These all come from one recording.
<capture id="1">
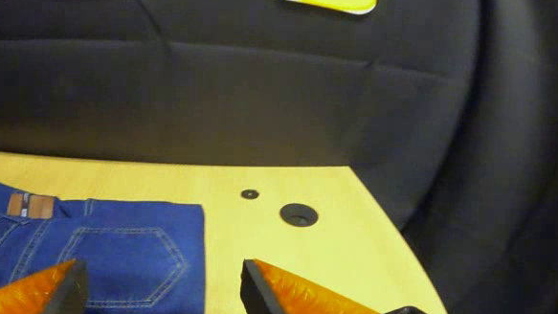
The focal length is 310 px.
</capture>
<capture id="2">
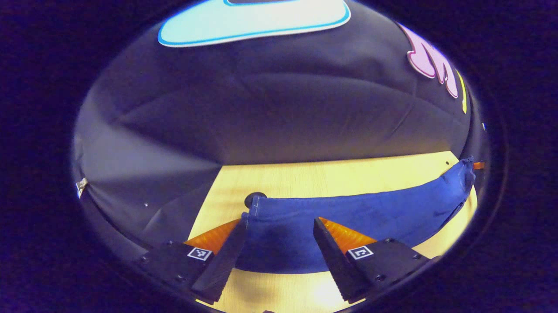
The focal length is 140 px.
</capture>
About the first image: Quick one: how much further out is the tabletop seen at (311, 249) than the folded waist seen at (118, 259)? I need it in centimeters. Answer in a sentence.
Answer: The tabletop seen at (311, 249) is 11.7cm farther back.
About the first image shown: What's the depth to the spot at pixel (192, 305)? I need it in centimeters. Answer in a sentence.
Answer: It's about 23.5cm away.
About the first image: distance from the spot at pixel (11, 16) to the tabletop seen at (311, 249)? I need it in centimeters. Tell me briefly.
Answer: Estimated: 52.1cm.
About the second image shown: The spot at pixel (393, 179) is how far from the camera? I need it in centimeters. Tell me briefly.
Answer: Approximately 30.5cm.
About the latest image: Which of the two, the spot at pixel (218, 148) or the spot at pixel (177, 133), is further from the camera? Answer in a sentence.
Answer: The spot at pixel (218, 148) is more distant.
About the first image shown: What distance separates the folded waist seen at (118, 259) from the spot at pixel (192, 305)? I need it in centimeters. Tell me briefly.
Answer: About 8.7cm, straight-line.
